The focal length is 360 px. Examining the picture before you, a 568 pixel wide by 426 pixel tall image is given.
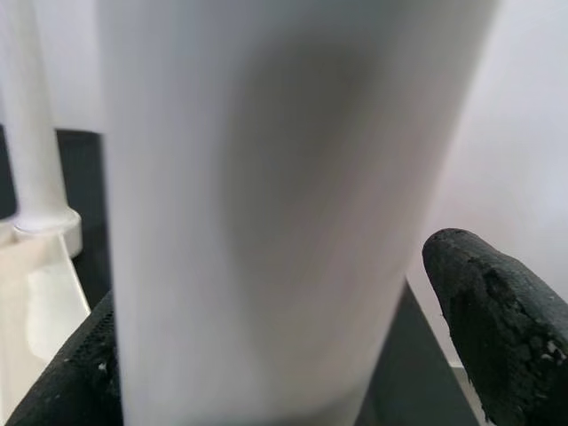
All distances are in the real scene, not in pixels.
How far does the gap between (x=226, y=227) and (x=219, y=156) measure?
17 mm

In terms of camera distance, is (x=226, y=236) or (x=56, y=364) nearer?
(x=56, y=364)

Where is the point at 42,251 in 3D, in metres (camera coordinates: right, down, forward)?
(-0.190, 0.033, 0.282)

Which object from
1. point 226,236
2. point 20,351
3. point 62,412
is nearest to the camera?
point 62,412

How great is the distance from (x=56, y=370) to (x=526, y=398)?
81mm

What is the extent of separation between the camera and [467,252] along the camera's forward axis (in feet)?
0.239

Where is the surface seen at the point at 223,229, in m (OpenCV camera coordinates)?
(-0.015, 0.005, 0.086)

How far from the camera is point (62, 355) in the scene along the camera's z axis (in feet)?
0.213

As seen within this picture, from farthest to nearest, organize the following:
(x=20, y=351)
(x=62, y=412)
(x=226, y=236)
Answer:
(x=20, y=351) → (x=226, y=236) → (x=62, y=412)

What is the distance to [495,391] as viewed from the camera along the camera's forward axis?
0.220ft

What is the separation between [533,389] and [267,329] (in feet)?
0.162

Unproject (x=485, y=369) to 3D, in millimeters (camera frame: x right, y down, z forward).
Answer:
(39, 31, 70)

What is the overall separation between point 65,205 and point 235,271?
284 millimetres

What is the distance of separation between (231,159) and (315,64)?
1.15 inches

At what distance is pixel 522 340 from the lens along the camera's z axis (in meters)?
0.062

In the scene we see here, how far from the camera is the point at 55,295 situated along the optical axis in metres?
0.265

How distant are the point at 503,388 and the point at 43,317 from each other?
0.919 feet

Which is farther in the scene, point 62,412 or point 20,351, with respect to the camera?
point 20,351

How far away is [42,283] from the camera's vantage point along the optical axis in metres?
0.270

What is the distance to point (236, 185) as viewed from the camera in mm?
84

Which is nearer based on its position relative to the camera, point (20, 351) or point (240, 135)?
point (240, 135)

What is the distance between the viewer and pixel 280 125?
0.266 feet

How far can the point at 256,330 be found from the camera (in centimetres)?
7.9
